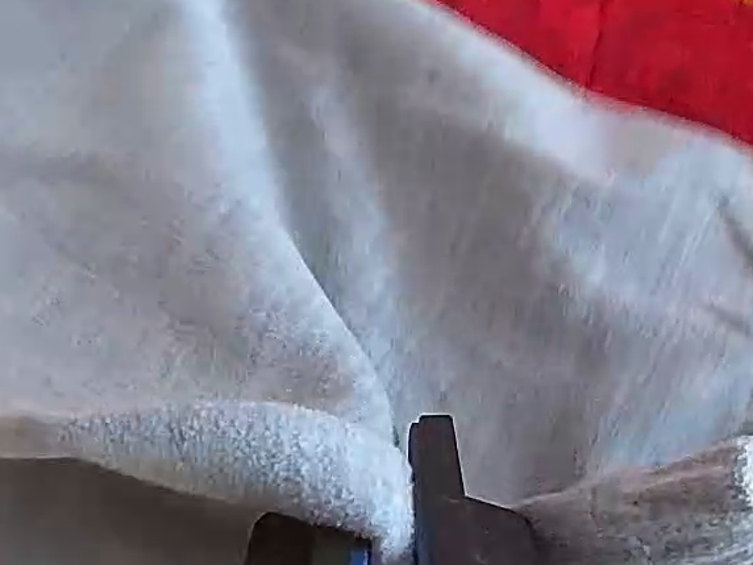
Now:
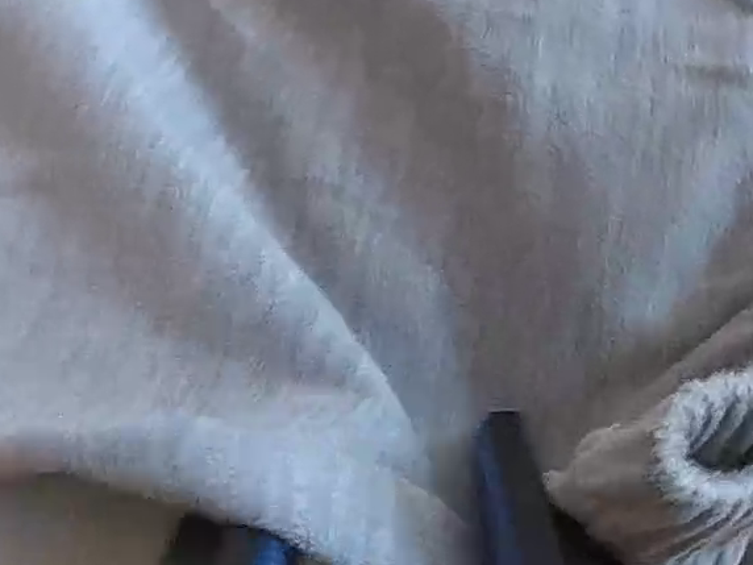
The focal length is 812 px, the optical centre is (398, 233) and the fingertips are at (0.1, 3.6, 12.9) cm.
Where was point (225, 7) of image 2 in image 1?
[320, 114]
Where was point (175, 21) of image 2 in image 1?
[268, 105]
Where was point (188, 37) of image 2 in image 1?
[276, 123]
